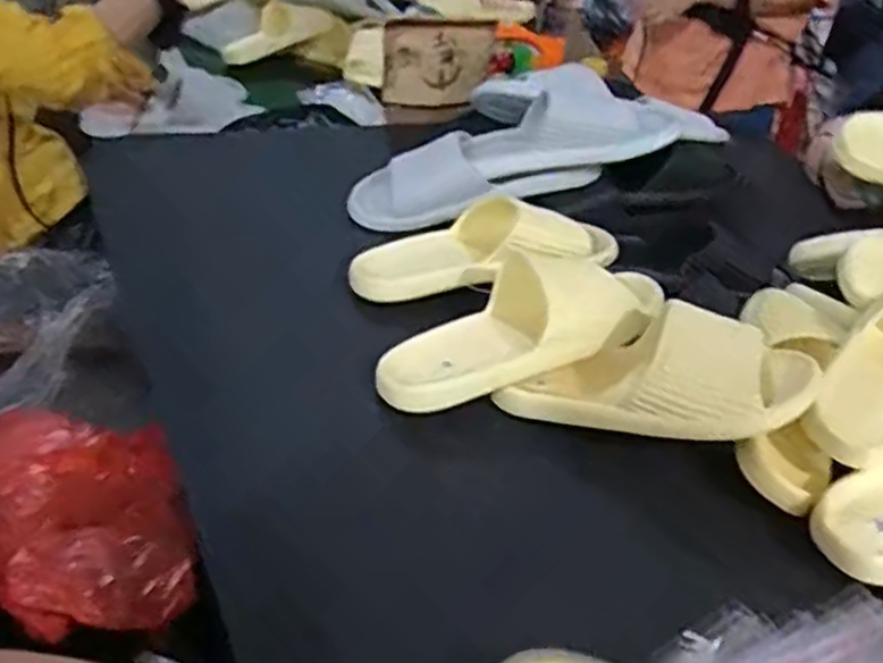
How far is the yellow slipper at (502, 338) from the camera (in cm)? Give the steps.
Opposite edges: (377, 392), (639, 296)
Real size parallel to the image plane ≈ 22.9 cm
Size in pixels = √((639 - 377)² + (392 - 296)²) = 279 px
Focal length ≈ 820 px
Distance = focal length × real size / size in pixels = 820 × 22.9 / 279 = 67.3 cm
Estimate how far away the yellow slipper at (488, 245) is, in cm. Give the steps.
Opposite edges: (347, 282), (611, 235)
Real size parallel to the image plane ≈ 25.7 cm
Size in pixels = √((611 - 347)² + (282 - 235)²) = 268 px
Distance = focal length × real size / size in pixels = 820 × 25.7 / 268 = 78.6 cm
